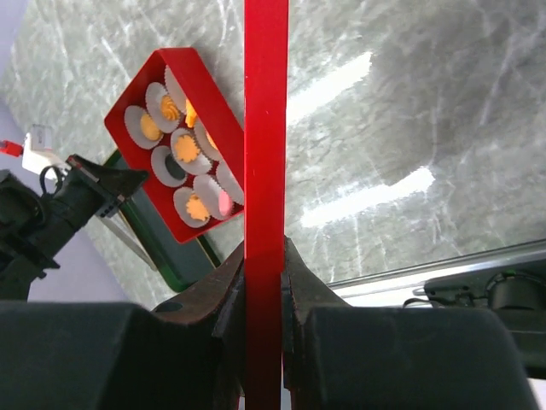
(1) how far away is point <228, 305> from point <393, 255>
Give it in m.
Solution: 0.406 metres
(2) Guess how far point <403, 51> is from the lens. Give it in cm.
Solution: 34.8 centimetres
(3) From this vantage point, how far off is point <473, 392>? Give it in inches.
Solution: 1.1 inches
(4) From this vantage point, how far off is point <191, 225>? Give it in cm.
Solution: 58.2 centimetres
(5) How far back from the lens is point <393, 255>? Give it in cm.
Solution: 44.7 centimetres
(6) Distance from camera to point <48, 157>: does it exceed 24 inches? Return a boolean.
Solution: False
